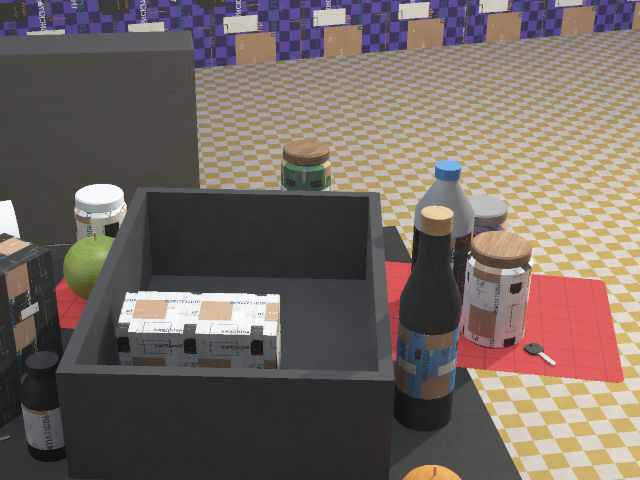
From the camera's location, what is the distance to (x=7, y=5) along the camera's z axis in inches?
149.91

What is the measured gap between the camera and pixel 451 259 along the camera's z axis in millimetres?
1164

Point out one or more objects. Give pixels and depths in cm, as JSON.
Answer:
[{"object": "box", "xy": [199, 330], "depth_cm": 100.3}, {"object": "bottle", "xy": [428, 330], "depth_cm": 95.9}]

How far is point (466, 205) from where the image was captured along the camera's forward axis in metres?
1.154

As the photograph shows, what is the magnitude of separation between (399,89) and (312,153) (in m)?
2.728

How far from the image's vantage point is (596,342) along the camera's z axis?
116.5 centimetres

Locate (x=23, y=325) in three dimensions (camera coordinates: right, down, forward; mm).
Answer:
(-295, 85, 997)

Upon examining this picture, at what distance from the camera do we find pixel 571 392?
2173mm

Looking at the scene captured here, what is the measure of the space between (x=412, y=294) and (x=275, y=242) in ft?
1.112

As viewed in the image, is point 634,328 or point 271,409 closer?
point 271,409

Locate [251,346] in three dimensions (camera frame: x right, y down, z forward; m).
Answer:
(-0.069, 0.107, 1.008)

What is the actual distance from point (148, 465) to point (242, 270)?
0.390 metres

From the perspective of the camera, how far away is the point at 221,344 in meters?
1.007

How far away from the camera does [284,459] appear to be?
0.927 m

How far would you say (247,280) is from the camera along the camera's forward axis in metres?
1.276

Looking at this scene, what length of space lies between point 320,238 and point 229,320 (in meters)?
0.271

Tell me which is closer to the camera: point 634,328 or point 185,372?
point 185,372
